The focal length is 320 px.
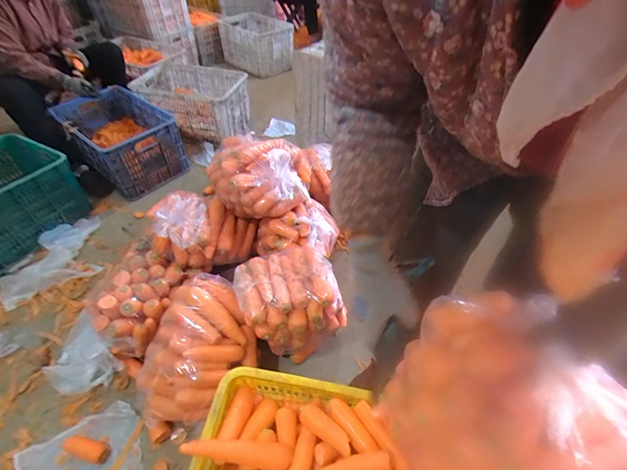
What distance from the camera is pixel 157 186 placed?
1.616 metres

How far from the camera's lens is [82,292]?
4.174 ft

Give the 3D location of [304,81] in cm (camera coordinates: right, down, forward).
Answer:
(-4.3, -72.3, 150.3)

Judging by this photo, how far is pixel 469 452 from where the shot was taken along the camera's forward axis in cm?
38.0

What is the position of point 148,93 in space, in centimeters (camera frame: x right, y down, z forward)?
(-89.5, -77.0, 172.7)

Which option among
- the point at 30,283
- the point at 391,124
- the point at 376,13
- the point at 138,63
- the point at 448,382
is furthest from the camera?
the point at 138,63

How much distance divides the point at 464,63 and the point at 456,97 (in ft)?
0.106

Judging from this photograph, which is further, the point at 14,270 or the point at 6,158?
the point at 6,158

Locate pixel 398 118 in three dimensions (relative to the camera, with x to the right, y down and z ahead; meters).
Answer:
(0.096, -0.132, 0.360)

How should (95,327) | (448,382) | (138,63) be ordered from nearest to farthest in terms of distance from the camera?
(448,382), (95,327), (138,63)

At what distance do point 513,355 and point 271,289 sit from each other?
1.817 ft

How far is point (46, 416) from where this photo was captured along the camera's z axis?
3.058 feet

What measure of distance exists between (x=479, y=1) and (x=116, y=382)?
118.7 cm

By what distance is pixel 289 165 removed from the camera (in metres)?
1.010

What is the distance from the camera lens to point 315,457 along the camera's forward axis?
1.934 ft

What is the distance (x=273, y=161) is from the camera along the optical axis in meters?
0.990

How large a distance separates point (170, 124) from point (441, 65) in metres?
1.540

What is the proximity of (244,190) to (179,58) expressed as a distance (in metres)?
1.456

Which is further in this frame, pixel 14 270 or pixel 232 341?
pixel 14 270

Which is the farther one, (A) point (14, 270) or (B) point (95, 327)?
(A) point (14, 270)

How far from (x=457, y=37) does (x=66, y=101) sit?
2.718 meters

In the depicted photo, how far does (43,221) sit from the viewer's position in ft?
5.048

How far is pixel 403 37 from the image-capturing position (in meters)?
0.219
